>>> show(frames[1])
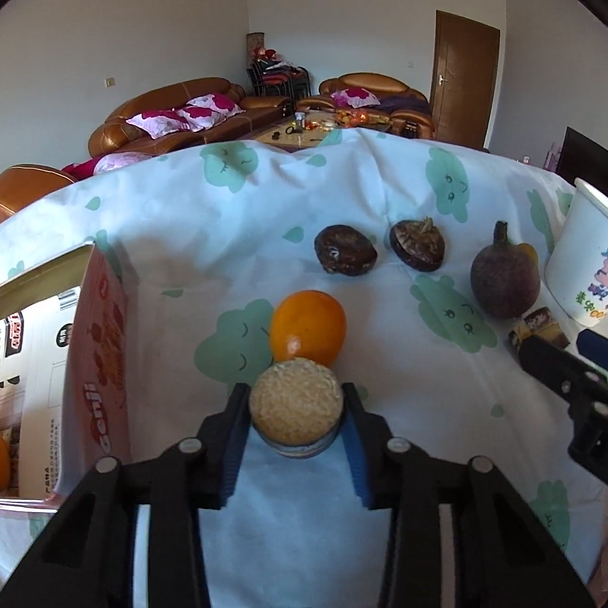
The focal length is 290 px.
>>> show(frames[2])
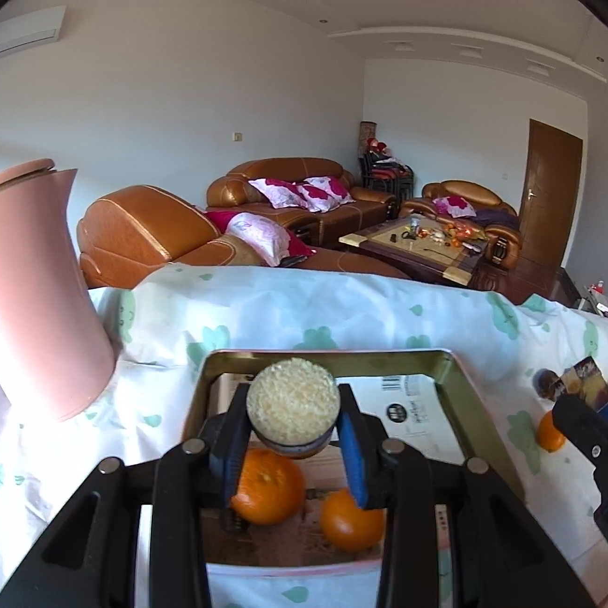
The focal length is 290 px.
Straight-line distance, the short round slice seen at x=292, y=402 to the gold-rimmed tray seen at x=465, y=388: 16.1 centimetres.
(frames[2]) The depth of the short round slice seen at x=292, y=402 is 10.0 centimetres.
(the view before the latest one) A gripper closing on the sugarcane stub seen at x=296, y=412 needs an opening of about 3.3 centimetres.
